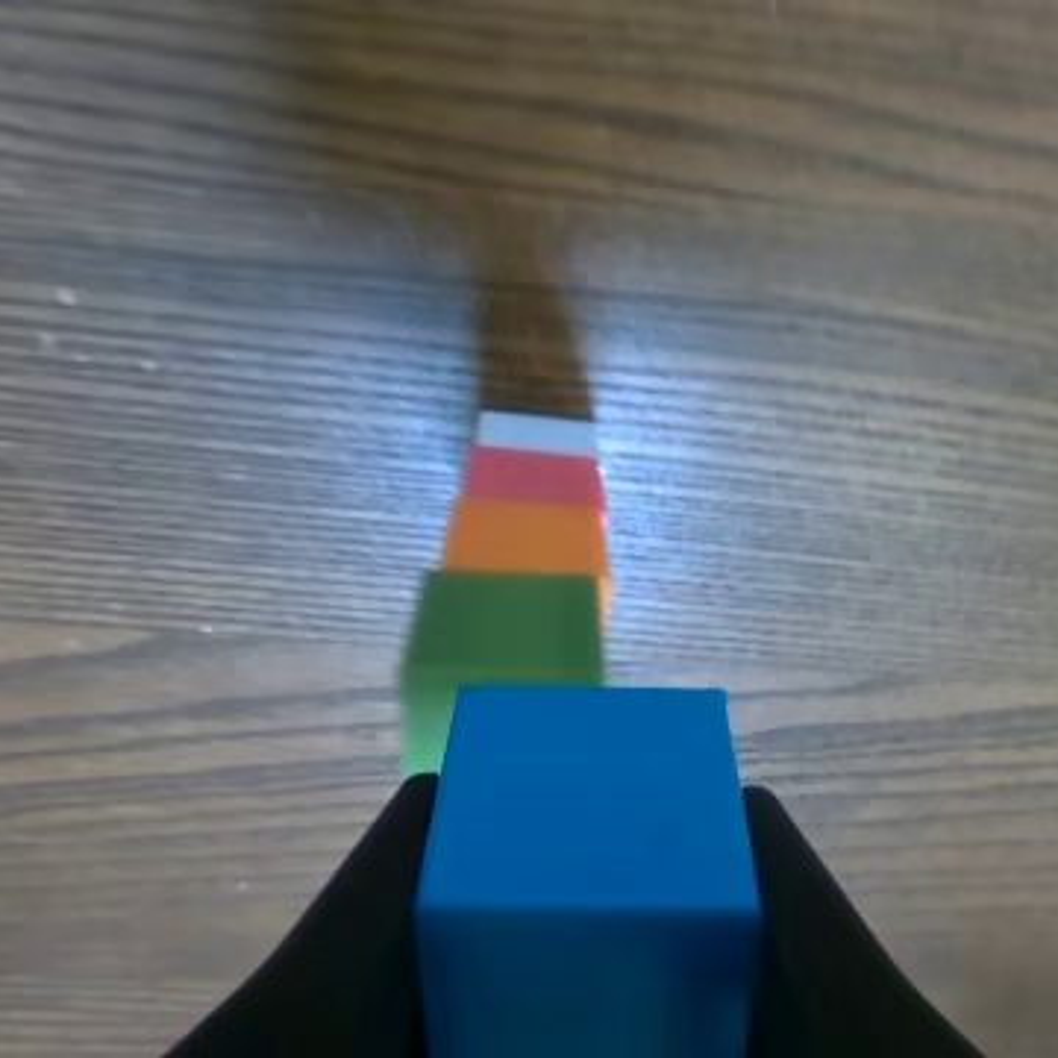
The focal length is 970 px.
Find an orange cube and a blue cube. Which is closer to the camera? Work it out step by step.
Orange cube: pixel (512, 539), depth ≈ 15.0 cm
Blue cube: pixel (592, 921), depth ≈ 7.1 cm
Depths: 7.1 < 15.0
Closer to the camera: blue cube
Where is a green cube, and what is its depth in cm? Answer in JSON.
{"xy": [506, 630], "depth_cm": 13.1}
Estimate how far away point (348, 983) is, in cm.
6.2
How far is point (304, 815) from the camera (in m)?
0.25
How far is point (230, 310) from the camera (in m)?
0.20
